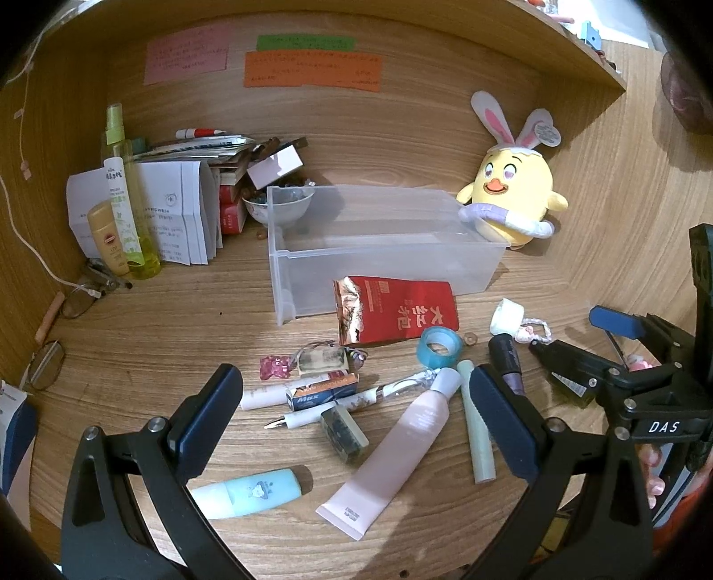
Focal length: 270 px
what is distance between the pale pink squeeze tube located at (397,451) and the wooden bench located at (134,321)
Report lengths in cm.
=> 28.2 centimeters
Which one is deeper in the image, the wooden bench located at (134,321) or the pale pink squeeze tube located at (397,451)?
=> the wooden bench
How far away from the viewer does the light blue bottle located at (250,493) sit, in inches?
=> 4.7 inches
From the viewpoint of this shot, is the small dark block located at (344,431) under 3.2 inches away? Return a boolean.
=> false
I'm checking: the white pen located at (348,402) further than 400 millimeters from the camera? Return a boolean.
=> false
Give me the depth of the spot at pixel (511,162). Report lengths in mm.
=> 351 millimeters
